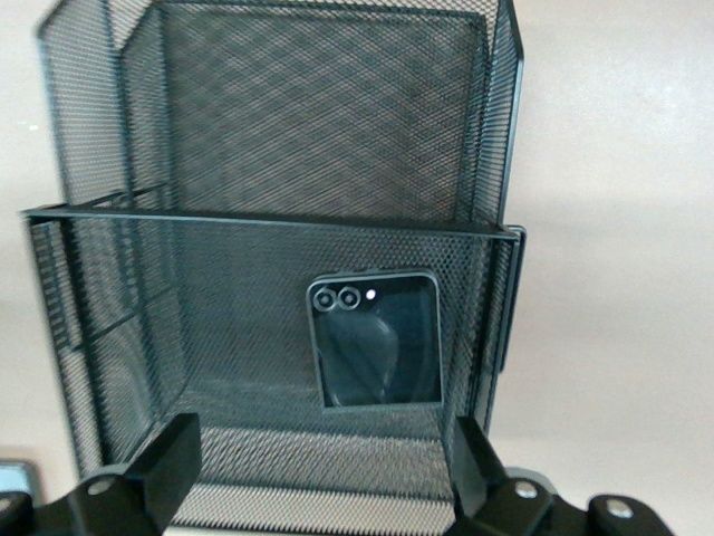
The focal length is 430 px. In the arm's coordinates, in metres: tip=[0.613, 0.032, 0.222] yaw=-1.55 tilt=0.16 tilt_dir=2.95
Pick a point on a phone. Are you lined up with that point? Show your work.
Phone: at (375, 332)
Going straight down, the gripper lands at: (344, 336)
Gap right in the image ≈ 0.017 m
Gap up in the image ≈ 0.004 m
Image right, in the arm's axes = (cos(yaw), sin(yaw)) = (cos(-1.55), sin(-1.55)) = (0.021, -1.000)
Image up, in the arm's axes = (-sin(yaw), cos(yaw)) = (1.000, 0.021)
Move = gap right × image right + gap up × image up = 0.017 × (0.021, -1.000) + 0.004 × (1.000, 0.021) = (0.004, -0.017) m
Goal = tip + move = (0.613, 0.032) + (0.004, -0.017) = (0.617, 0.015) m
Distance to move = √(0.004² + (-0.017)²) = 0.017 m
Lined up (within 0.02 m)? 0.017 < 0.02, so yes
